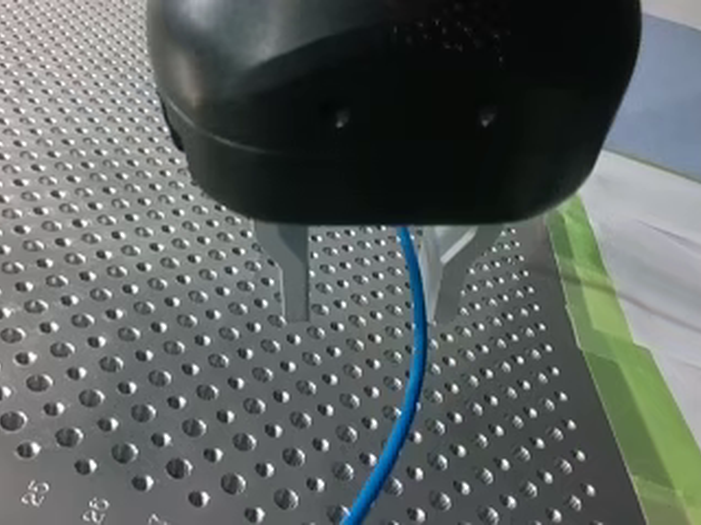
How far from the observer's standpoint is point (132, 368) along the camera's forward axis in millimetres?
264

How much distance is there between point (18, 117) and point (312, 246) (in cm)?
19.9

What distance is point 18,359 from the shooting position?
9.88 inches

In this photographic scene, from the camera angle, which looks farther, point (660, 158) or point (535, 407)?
point (660, 158)

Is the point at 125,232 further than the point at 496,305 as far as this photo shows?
No

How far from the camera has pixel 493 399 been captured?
0.326 metres

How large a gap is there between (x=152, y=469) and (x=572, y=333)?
26.8cm

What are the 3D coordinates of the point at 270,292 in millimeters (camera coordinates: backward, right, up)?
(-338, -41, -15)

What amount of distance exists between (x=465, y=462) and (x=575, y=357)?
0.420 feet

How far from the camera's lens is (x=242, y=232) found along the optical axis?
0.379 metres

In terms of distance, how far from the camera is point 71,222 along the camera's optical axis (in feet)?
1.093

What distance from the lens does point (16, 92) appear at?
431 mm

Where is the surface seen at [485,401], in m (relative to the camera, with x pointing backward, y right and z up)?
(-0.321, 0.064, -0.067)

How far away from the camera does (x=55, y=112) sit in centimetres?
42.5

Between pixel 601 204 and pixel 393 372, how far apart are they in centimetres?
37.8

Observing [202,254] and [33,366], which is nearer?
[33,366]

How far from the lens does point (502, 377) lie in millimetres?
342

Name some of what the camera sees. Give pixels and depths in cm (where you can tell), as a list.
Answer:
- perforated metal table (9, 272): 29.2 cm
- thin blue cable (419, 362)
